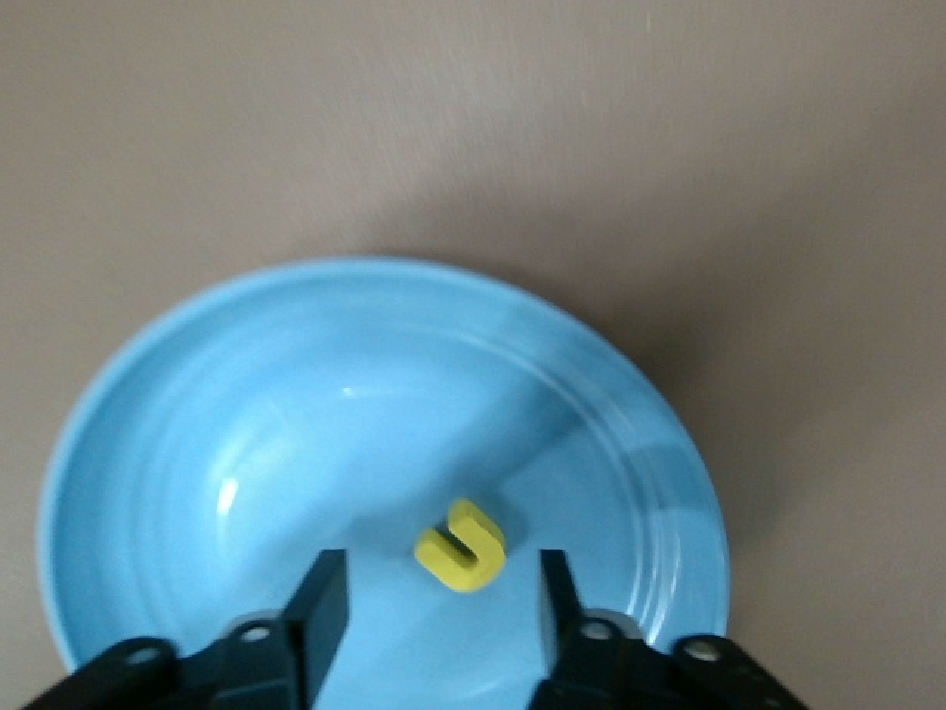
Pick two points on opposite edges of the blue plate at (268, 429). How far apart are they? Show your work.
Real size ~ 18.2 cm
Edge pixels: (45, 485), (711, 485)
Size in the image = 711 - 45 = 666 px
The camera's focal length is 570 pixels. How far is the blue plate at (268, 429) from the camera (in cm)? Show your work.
Depth = focal length * real size / size in the image = 570 * 18.2 / 666 = 15.6 cm
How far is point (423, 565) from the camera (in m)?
0.180
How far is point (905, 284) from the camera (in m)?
0.161
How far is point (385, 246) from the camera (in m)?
0.163
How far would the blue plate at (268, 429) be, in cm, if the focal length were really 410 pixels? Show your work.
Depth = focal length * real size / size in the image = 410 * 18.2 / 666 = 11.2 cm
